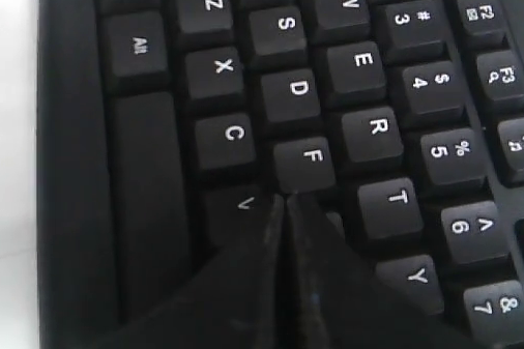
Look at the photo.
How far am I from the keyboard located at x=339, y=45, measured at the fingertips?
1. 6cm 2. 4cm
1
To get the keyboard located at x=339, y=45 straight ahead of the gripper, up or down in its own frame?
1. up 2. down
1
